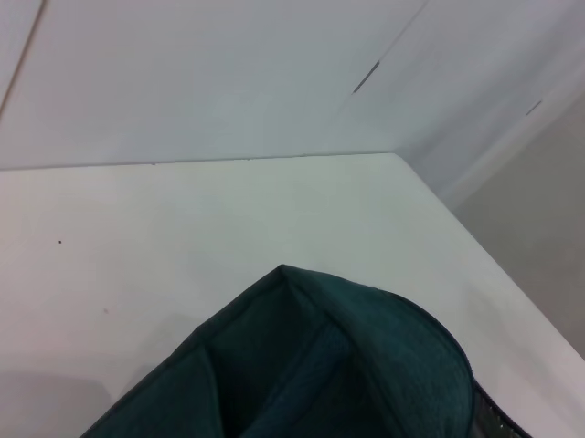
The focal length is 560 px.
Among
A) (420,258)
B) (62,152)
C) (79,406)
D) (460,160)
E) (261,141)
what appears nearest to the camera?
(79,406)

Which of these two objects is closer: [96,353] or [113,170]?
[96,353]

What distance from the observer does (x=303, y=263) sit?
54.5cm

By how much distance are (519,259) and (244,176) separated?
46.59 inches

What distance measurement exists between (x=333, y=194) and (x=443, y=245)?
19.4 cm

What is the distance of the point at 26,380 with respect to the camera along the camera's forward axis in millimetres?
312

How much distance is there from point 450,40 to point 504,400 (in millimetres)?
410

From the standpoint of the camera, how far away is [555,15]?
79.6 cm

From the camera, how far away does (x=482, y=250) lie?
83.3 centimetres

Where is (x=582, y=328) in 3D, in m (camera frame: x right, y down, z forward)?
(0.778, 0.281, 1.479)

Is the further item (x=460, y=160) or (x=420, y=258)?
(x=460, y=160)

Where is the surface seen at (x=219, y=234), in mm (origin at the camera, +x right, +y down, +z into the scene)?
(-60, 12, 497)

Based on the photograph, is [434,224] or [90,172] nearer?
[90,172]

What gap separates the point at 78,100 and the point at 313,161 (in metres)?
0.36

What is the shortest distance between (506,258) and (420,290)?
1014mm

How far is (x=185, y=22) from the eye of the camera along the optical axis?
1.248 ft

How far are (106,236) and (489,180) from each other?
1.32 metres

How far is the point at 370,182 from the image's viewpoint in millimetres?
762

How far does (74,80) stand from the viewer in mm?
366

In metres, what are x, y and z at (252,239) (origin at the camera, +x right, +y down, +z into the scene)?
(-0.032, 0.017, 0.521)

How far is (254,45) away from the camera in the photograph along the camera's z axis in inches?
17.52

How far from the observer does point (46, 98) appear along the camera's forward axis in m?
0.36

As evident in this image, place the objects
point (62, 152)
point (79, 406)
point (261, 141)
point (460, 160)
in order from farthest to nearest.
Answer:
point (460, 160) > point (261, 141) > point (62, 152) > point (79, 406)
